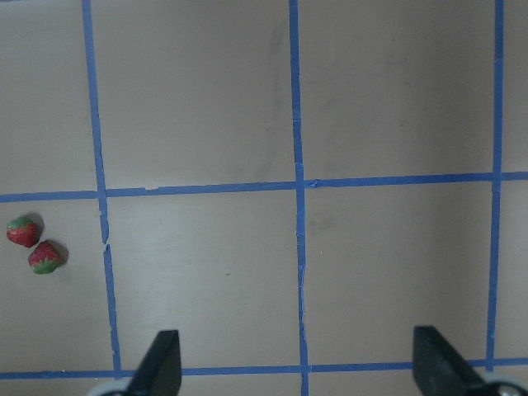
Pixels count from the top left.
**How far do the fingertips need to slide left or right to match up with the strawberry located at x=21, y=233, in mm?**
left 305

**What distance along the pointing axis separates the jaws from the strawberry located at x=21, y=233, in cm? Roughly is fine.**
29

